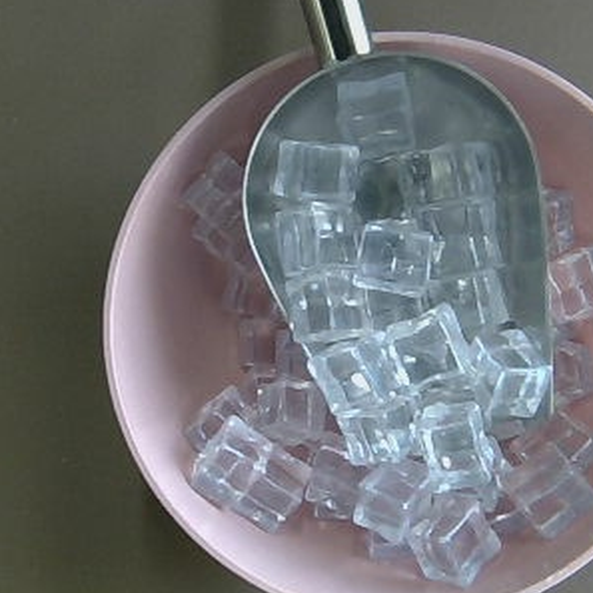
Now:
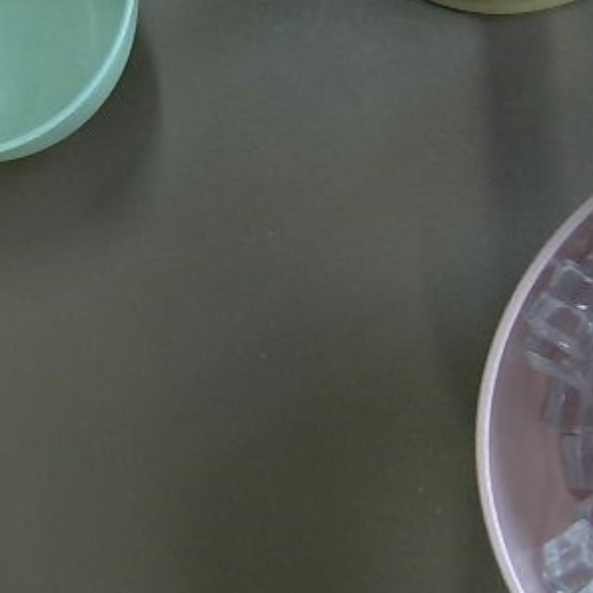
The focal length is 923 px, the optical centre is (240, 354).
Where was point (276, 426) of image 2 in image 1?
[4, 294]
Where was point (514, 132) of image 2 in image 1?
[239, 48]
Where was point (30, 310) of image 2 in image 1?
out of view
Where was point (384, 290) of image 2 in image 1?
[111, 180]
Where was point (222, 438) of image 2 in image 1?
out of view
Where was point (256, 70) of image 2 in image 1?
out of view
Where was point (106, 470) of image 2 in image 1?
out of view
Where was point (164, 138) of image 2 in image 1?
out of view
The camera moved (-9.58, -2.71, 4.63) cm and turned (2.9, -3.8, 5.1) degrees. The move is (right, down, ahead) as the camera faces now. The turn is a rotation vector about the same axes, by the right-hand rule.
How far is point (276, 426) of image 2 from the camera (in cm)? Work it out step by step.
In image 1: (4, 294)
Lens distortion: small
Corrected for the turn = (4, 294) rotated by (-2.9, 3.8, -5.1) degrees = (66, 359)
Shift in x = 66 - 276 = -210 px
Pixels from centre = 66 - 240 = -174 px
Depth = (focal length * move right - pixels from centre * move ahead) / shift = (923 * (-9.58) - (-174) * 4.63) / (-210) = (-8842.34 - (-805.62)) / (-210) = -8036.72 / (-210) = 38.3 cm
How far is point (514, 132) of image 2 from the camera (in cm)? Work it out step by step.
In image 1: (239, 48)
Lens distortion: small
Corrected for the turn = (239, 48) rotated by (-2.9, 3.8, -5.1) degrees = (275, 97)
Shift in x = 275 - 514 = -239 px
Pixels from centre = 275 - 240 = 35 px
Depth = (focal length * move right - pixels from centre * move ahead) / shift = (923 * (-9.58) - 35 * 4.63) / (-239) = (-8842.34 - 162.05) / (-239) = -9004.39 / (-239) = 37.7 cm
